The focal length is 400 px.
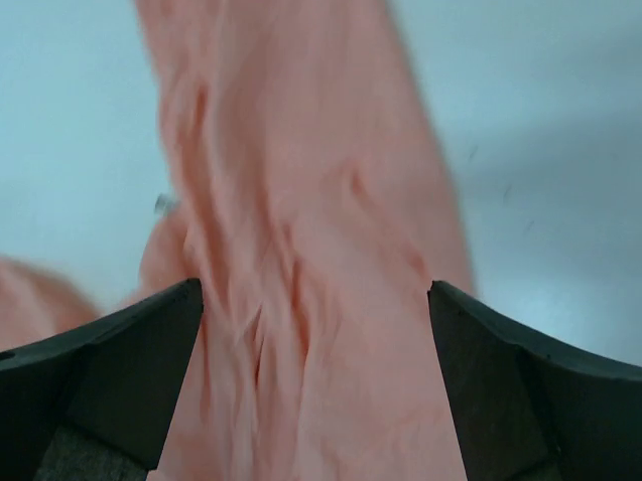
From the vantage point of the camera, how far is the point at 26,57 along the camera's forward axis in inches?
14.10

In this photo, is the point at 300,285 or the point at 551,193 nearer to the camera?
the point at 551,193

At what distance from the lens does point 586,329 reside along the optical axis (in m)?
0.28

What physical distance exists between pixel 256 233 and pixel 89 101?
194 millimetres

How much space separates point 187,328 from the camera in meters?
0.14

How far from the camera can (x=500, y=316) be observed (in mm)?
105

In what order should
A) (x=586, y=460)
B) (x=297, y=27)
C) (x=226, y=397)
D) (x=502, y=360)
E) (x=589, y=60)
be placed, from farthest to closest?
(x=226, y=397) > (x=297, y=27) > (x=589, y=60) > (x=502, y=360) > (x=586, y=460)

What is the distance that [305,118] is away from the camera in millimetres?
298

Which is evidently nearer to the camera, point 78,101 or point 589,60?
point 589,60

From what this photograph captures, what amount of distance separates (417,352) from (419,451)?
7.7 centimetres

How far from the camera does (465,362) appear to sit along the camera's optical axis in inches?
4.32

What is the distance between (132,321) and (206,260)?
9.73 inches

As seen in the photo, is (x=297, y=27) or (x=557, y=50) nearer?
(x=557, y=50)

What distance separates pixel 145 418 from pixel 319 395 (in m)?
0.25

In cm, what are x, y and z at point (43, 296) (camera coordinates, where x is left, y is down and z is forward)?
(29.1, 5.9, 41.7)

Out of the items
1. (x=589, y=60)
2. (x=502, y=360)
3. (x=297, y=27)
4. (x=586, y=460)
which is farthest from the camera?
(x=297, y=27)

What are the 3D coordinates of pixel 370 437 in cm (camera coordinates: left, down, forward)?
(-4.2, 16.7, 33.5)

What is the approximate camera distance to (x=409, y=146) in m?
0.28

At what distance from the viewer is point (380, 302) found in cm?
31.8

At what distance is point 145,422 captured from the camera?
10.6cm

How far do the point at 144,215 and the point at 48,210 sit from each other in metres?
0.12

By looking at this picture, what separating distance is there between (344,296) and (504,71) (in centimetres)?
20.0

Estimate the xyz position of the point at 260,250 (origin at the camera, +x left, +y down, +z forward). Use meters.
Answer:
(0.051, 0.008, 0.335)
